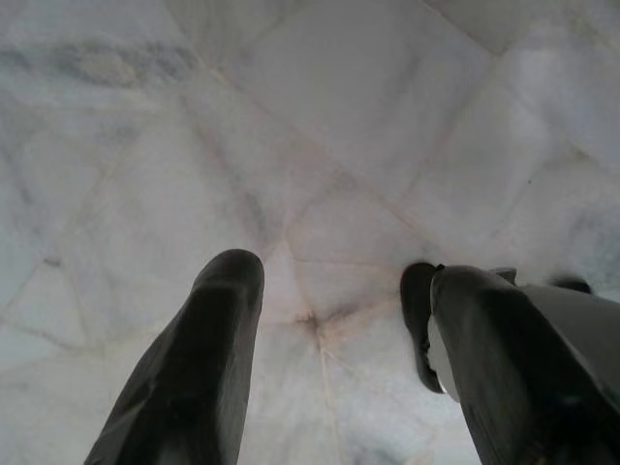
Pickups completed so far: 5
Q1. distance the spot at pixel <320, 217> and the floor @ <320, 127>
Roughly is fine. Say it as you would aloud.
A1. Six inches

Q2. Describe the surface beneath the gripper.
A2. It is a pale, marble-like stone surface with veins and irregular seams.

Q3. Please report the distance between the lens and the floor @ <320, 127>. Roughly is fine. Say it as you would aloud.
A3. Twenty-six inches

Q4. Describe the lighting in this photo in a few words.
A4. Dim and soft, slightly blurry

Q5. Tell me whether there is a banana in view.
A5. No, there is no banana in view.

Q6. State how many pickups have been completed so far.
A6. So far, 5 pickups have been completed.

